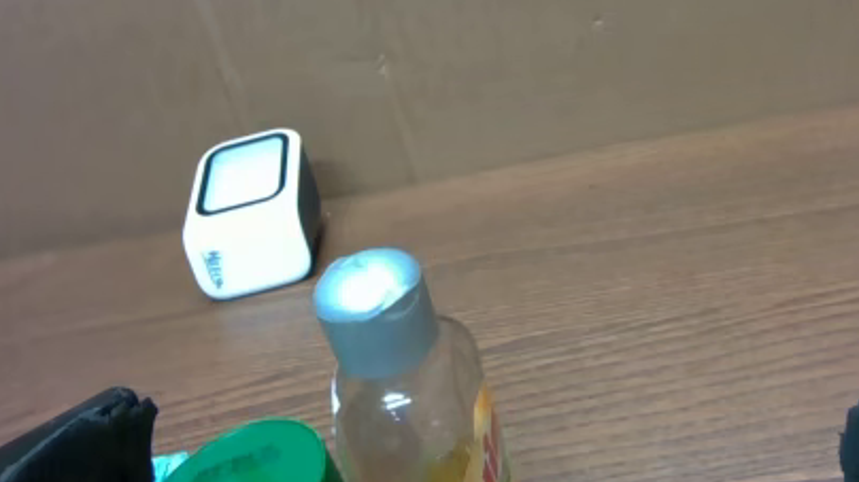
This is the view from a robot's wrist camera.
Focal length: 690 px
check: width of the silver cap at (373, 298) < 1 cm? Yes or no?
=> no
